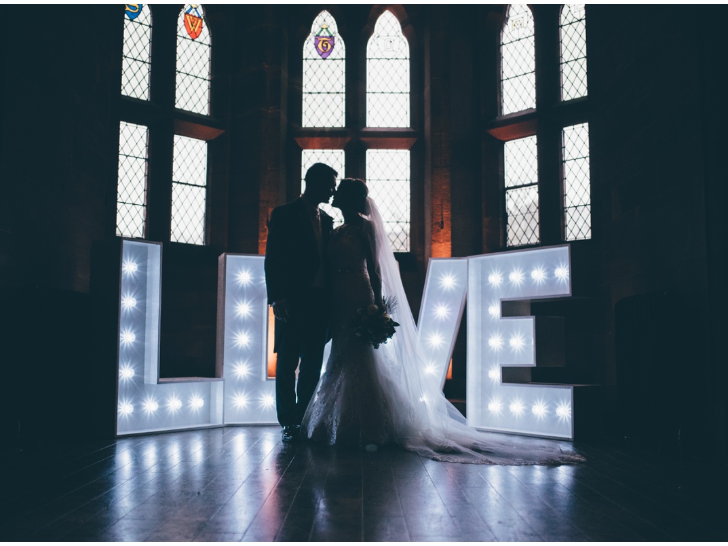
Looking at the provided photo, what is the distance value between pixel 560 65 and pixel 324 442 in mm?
6106

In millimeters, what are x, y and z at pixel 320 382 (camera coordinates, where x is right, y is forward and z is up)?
(-305, 4682, -771)

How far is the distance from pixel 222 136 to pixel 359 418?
539 cm

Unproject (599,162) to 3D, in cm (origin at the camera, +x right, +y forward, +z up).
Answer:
(210, 596, 99)

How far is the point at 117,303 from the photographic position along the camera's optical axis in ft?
16.1

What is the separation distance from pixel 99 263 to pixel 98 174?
4.82 feet

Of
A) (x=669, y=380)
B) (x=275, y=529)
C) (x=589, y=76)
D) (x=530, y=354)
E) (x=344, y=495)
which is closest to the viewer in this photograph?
(x=275, y=529)

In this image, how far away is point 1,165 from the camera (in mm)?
4422

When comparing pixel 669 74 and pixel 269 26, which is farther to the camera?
pixel 269 26

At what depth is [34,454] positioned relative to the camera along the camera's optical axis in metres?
4.00

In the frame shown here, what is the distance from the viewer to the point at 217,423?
544 cm

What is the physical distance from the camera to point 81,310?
4725 mm

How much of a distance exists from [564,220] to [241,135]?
4.18 m

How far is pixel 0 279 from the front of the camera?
434 cm

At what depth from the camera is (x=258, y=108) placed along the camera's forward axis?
844 centimetres

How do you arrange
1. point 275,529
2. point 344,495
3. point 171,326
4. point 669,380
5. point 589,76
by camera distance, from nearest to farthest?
point 275,529, point 344,495, point 669,380, point 589,76, point 171,326

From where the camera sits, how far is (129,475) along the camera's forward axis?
325cm

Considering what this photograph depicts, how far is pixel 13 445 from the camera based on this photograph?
4231 millimetres

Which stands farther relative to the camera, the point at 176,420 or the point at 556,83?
the point at 556,83

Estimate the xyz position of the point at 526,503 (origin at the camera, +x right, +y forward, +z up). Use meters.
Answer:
(0.65, 2.67, -0.92)

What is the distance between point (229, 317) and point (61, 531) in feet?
11.0

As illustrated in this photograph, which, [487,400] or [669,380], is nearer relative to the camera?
[669,380]

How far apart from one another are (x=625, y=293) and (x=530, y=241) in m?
2.99
